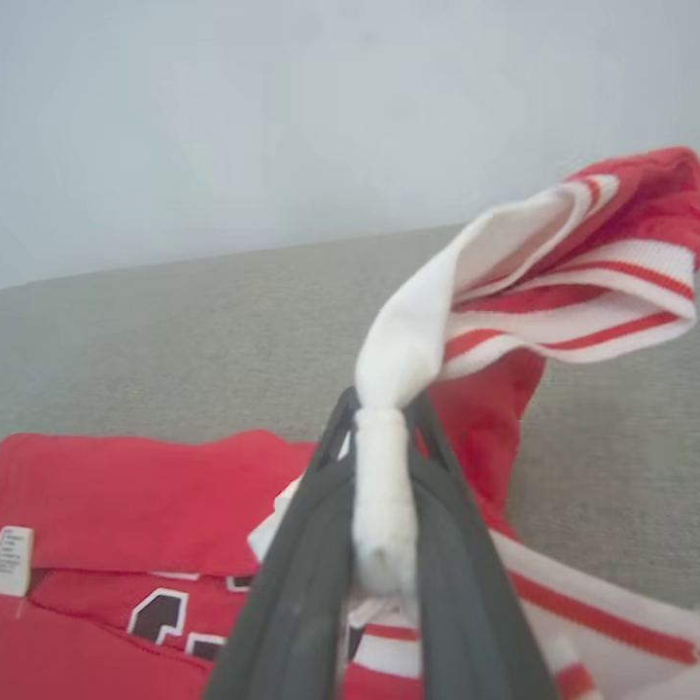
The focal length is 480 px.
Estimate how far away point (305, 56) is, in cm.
48.9
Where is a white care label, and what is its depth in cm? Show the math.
Location: (13, 545)
Opposite edges: (4, 594), (12, 526)
Size in pixels = sqrt((12 - 4)^2 + (594 - 526)^2) = 68 px
Physical size: about 3.3 cm
Depth = focal length * physical size / size in pixels = 480 * 3.3 / 68 = 23.3 cm
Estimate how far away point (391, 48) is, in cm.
47.0
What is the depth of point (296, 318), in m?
0.337
